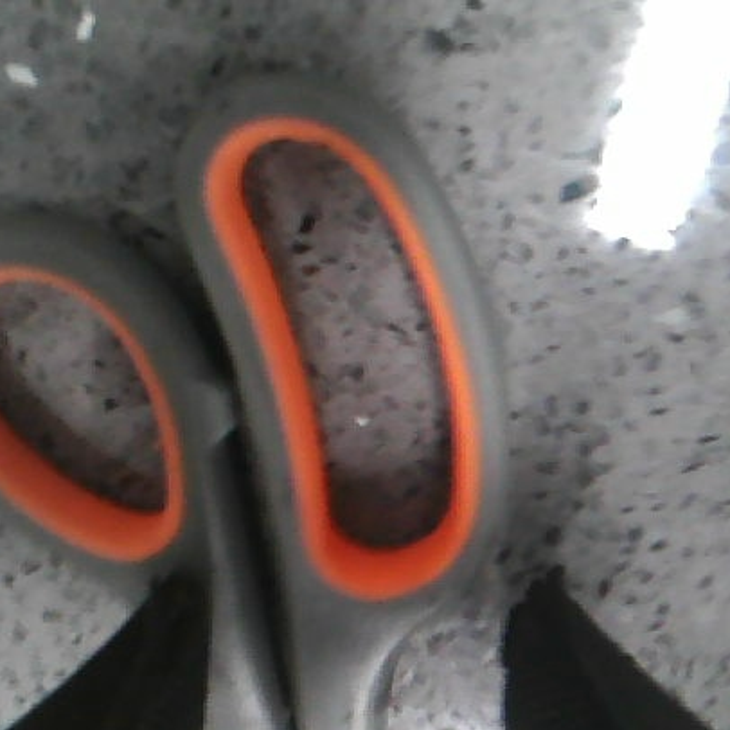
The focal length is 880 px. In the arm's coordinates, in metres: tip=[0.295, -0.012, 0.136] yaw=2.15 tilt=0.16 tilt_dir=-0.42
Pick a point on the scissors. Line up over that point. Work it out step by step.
Scissors: at (326, 452)
Where the gripper would land: (363, 618)
Gap right in the image: about -0.008 m
Gap up in the image: about 0.019 m
Image right, in the arm's axes = (cos(yaw), sin(yaw)) = (cos(2.15), sin(2.15)) = (-0.547, 0.837)
Image up, in the arm's axes = (-sin(yaw), cos(yaw)) = (-0.837, -0.547)
Move = gap right * image right + gap up * image up = -0.008 * (-0.547, 0.837) + 0.019 * (-0.837, -0.547) = (-0.012, -0.017) m
New position = tip + move = (0.295, -0.012) + (-0.012, -0.017) = (0.283, -0.029) m
Length of the move = sqrt((-0.012)^2 + (-0.017)^2) = 0.021 m
Lined up before moving (within 0.02 m)? 0.021 >= 0.02, so no
